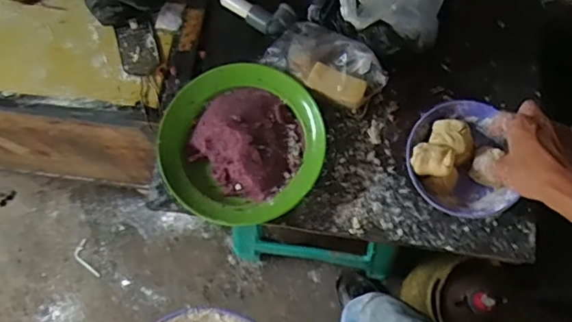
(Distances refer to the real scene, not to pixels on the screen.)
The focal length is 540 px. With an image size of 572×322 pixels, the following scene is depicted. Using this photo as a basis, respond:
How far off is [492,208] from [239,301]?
0.874 metres

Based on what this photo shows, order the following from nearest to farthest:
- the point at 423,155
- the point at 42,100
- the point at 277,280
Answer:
1. the point at 423,155
2. the point at 42,100
3. the point at 277,280

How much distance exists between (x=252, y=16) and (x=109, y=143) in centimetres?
40.8

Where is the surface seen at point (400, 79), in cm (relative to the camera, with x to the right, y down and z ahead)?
(15.8, -11.1, 73.8)

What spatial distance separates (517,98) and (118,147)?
699mm

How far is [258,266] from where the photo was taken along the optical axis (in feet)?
4.625

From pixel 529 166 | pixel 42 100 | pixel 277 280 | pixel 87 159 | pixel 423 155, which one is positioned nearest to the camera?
pixel 529 166

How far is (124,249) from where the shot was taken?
4.752 feet

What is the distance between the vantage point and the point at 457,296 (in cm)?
115.4

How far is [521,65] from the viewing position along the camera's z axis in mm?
736

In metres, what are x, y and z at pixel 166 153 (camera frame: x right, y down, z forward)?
(-0.155, -0.009, 0.695)

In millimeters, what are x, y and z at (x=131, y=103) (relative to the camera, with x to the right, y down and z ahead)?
(-221, -83, 769)

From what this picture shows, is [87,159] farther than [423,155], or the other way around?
[87,159]

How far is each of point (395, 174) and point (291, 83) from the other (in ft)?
0.593

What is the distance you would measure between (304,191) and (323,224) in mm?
57

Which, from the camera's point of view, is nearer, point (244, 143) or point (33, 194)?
point (244, 143)

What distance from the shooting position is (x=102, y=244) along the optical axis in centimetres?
145.3

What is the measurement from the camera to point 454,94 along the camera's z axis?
0.730 metres

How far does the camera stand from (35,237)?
1.460 metres

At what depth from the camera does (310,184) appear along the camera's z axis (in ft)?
2.193

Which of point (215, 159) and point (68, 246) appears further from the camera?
point (68, 246)

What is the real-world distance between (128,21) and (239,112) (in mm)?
251

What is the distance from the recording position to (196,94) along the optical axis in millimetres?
722
